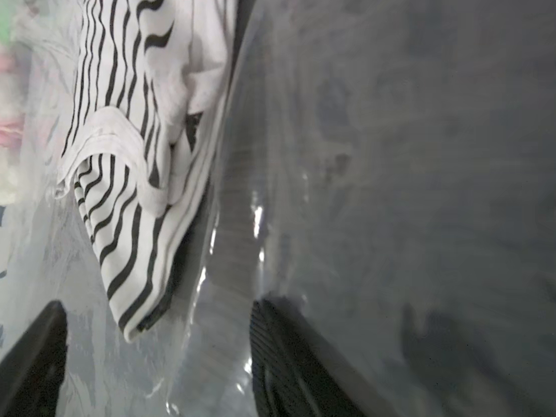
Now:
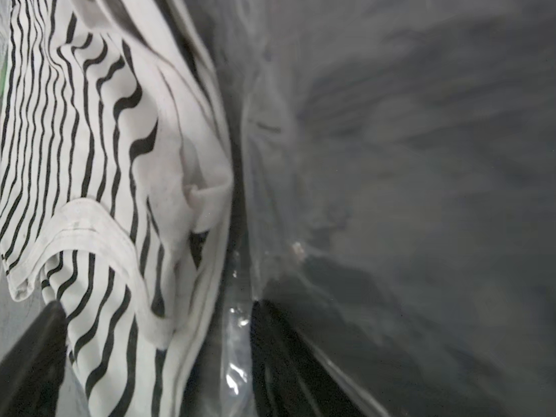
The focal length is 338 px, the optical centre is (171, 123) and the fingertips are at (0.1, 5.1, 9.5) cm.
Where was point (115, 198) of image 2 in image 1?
[131, 101]
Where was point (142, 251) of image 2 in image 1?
[147, 141]
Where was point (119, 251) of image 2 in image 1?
[131, 147]
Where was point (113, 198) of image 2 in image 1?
[129, 101]
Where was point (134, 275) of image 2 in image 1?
[140, 162]
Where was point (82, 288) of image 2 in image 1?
[105, 186]
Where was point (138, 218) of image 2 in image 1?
[148, 115]
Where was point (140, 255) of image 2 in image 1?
[146, 144]
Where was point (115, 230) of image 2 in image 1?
[129, 130]
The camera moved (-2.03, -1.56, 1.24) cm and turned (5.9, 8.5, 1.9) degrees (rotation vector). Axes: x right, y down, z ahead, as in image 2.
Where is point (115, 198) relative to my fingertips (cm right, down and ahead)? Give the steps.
Same point in image 1: (131, 101)
Lens distortion: small, but non-square pixels can throw off triangulation
Depth by eye ≈ 13.4 cm
Right of the camera ≈ -2.2 cm
Down from the camera ≈ 2.8 cm
Offset = (right, down, depth) − fingertips = (-2.2, 2.8, 13.4) − (0.1, 5.1, 9.5) = (-2.3, -2.3, 3.9) cm
Between the fingers? no
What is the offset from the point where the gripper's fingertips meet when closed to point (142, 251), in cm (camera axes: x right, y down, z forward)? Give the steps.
Same point in image 1: (147, 141)
Lens distortion: small, but non-square pixels can throw off triangulation
Depth by eye ≈ 11.4 cm
Right of the camera ≈ -1.0 cm
Down from the camera ≈ 4.0 cm
Offset = (right, down, depth) − fingertips = (-1.0, 4.0, 11.4) − (0.1, 5.1, 9.5) = (-1.1, -1.1, 1.9) cm
Between the fingers? no
